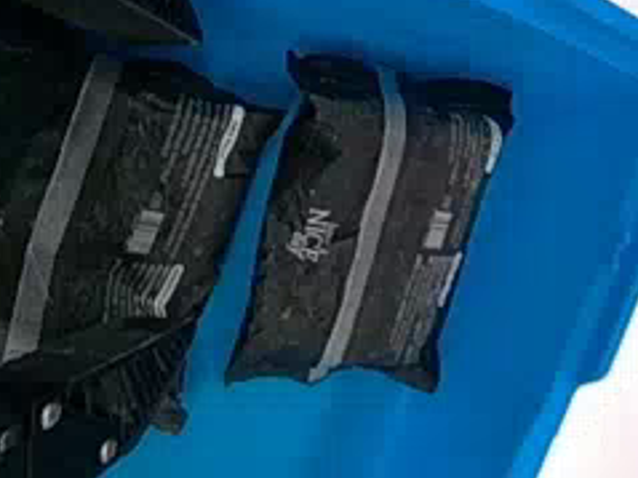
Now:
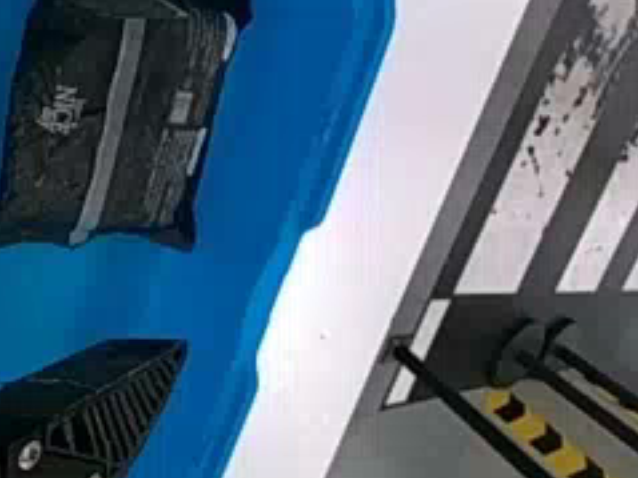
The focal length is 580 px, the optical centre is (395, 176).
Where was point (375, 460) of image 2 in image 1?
out of view
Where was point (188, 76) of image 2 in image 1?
[448, 193]
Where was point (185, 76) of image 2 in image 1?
[445, 194]
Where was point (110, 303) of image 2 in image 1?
[339, 445]
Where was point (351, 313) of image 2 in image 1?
[602, 471]
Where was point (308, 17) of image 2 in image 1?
[586, 117]
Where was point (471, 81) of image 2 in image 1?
out of view
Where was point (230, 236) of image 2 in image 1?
[482, 381]
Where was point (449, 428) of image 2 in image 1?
out of view
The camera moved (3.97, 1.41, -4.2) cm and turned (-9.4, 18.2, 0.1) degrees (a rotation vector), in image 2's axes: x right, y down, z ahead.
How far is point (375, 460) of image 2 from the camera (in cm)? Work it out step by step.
Same point in image 1: out of view, so can't triangulate
Depth by eye ~ 206.6 cm
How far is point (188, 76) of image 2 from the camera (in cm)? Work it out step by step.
Same point in image 1: (448, 193)
Lens distortion: small
Without the rotation = (448, 193) rotated by (9.4, -18.2, -0.1) degrees = (260, 96)
Shift in x = 260 - 188 = 72 px
Pixels from centre = 260 - 395 = -135 px
Depth = (focal length * move right - pixels from centre * move ahead) / shift = (580 * 3.97 - (-135) * (-4.2)) / 72 = (2302.6 - 567) / 72 = 1735.6 / 72 = 24.1 cm
